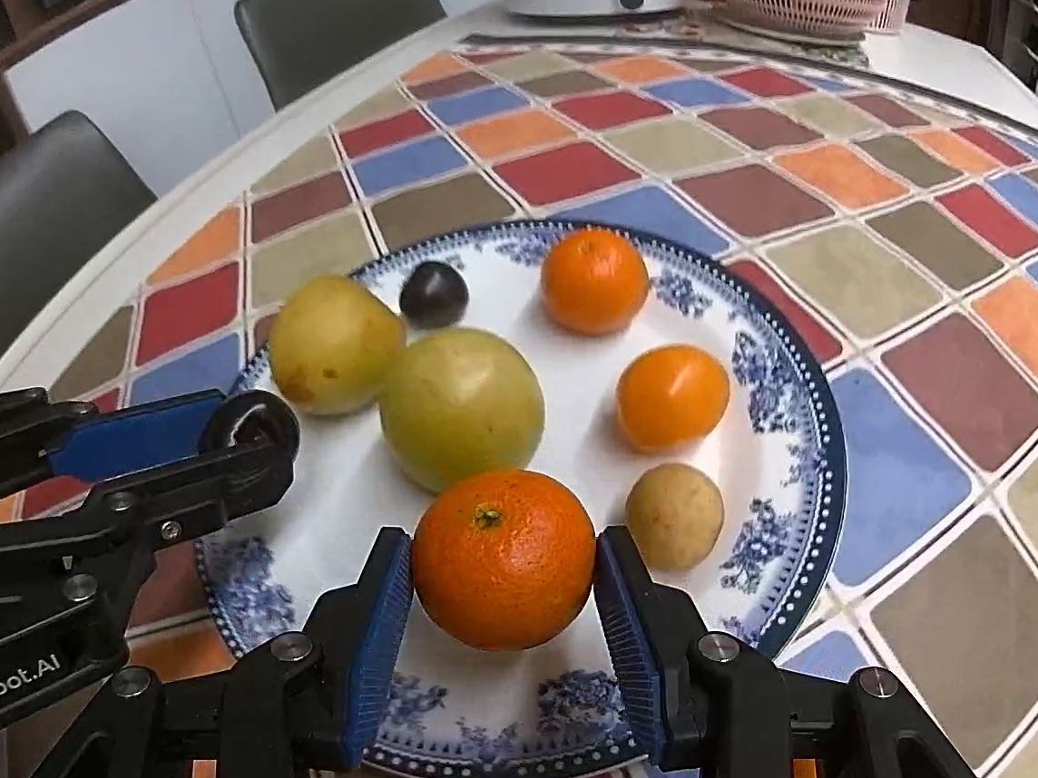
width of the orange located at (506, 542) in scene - 3.7 centimeters
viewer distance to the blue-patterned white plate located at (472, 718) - 11.9 centimeters
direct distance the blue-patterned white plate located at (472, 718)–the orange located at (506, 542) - 5.2 centimeters
